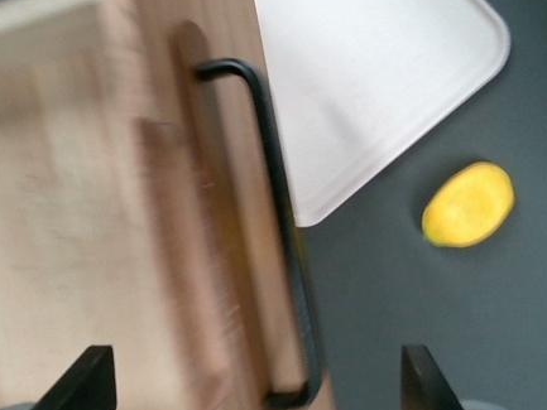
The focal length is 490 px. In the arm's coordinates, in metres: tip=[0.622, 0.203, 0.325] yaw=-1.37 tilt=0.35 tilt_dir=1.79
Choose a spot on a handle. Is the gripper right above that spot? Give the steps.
Handle: pixel (296, 249)
Spot straight below the gripper: (306, 295)
Gap right in the image ≈ -0.004 m
Gap up in the image ≈ 0.020 m
Image right, in the arm's axes = (cos(yaw), sin(yaw)) = (cos(-1.37), sin(-1.37)) = (0.199, -0.980)
Image up, in the arm's axes = (-sin(yaw), cos(yaw)) = (0.980, 0.199)
Move = gap right × image right + gap up × image up = -0.004 × (0.199, -0.980) + 0.020 × (0.980, 0.199) = (0.019, 0.008) m
Goal = tip + move = (0.622, 0.203) + (0.019, 0.008) = (0.641, 0.211) m
Length of the move = √(0.019² + 0.008²) = 0.021 m
Lined up (within 0.02 m)? 0.021 ≥ 0.02, so no
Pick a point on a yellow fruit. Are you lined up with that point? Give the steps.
Yellow fruit: pixel (473, 202)
Spot straight below the gripper: (306, 295)
Gap right in the image ≈ 0.070 m
Gap up in the image ≈ 0.001 m
Image right, in the arm's axes = (cos(yaw), sin(yaw)) = (cos(-1.37), sin(-1.37)) = (0.199, -0.980)
Image up, in the arm's axes = (-sin(yaw), cos(yaw)) = (0.980, 0.199)
Move = gap right × image right + gap up × image up = 0.070 × (0.199, -0.980) + 0.001 × (0.980, 0.199) = (0.015, -0.068) m
Goal = tip + move = (0.622, 0.203) + (0.015, -0.068) = (0.637, 0.135) m
Length of the move = √(0.015² + (-0.068)²) = 0.070 m
Lined up (within 0.02 m)? 0.070 ≥ 0.02, so no
